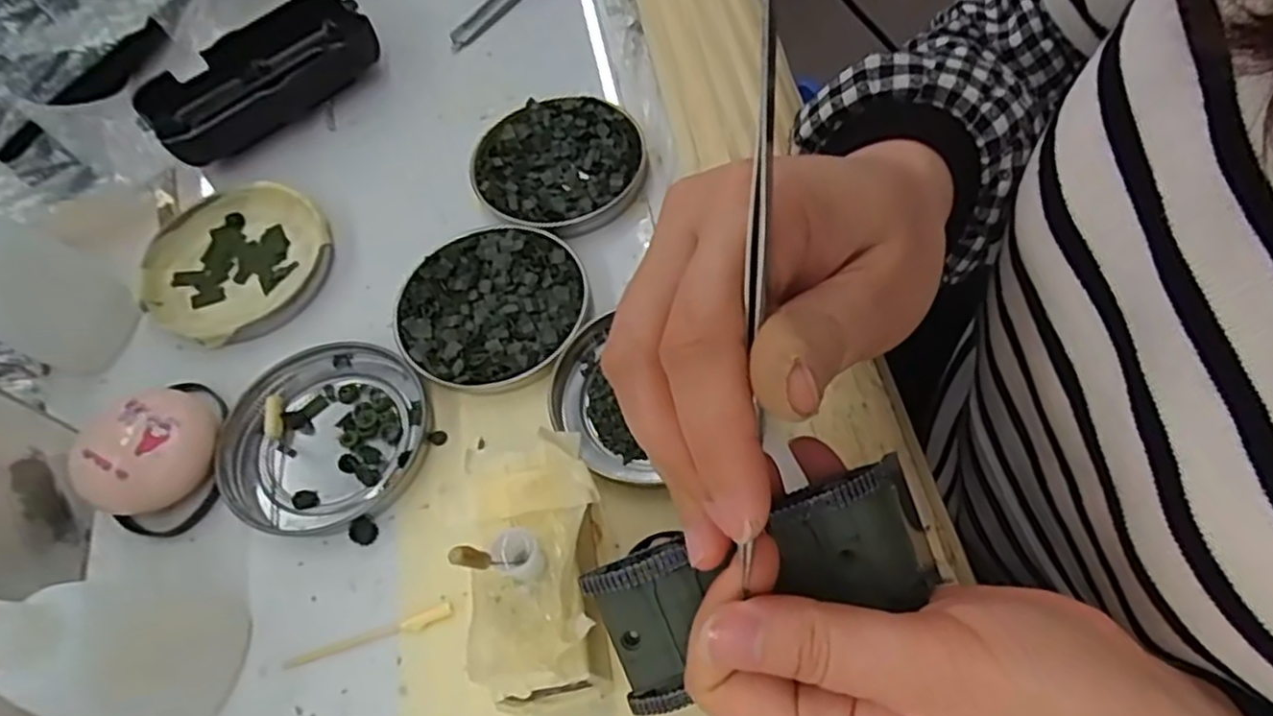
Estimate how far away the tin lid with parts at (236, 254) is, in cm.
32.2
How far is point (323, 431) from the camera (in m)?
0.280
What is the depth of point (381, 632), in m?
0.251
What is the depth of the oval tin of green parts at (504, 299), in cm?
30.2
